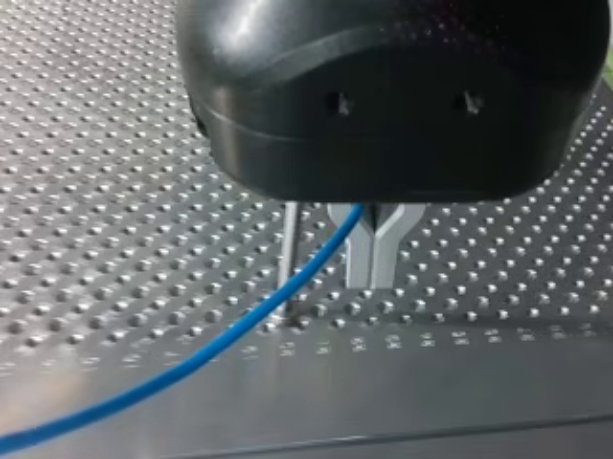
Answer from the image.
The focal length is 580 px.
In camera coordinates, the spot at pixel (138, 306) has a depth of 13 in.
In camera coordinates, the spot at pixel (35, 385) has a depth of 11 in.
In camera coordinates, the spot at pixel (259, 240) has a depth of 15 in.
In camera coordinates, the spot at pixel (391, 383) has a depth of 12 in.
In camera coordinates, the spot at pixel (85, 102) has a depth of 18 in.
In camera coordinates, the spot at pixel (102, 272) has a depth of 14 in.
